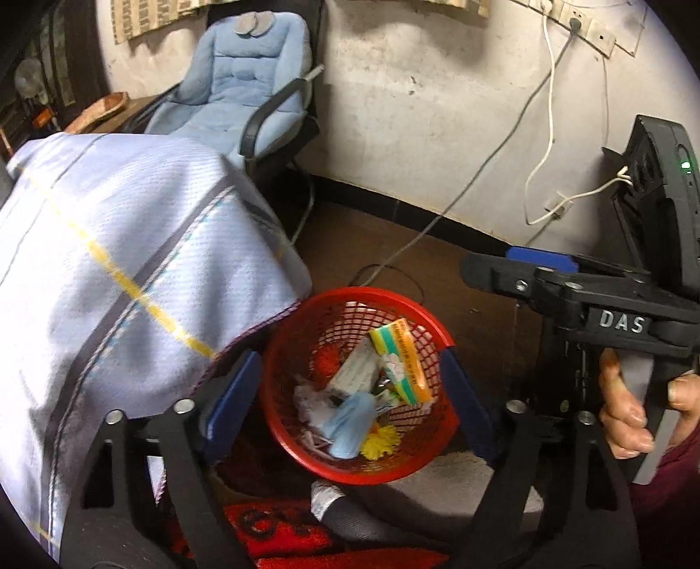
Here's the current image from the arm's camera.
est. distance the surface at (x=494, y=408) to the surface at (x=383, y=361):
246 millimetres
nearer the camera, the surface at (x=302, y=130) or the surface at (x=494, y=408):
The surface at (x=494, y=408)
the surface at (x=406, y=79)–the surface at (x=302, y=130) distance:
348 millimetres
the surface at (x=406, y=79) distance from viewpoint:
617 millimetres
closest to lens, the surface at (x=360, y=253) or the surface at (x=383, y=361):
The surface at (x=383, y=361)
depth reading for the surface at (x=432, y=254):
1059 millimetres
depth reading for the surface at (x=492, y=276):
122 millimetres
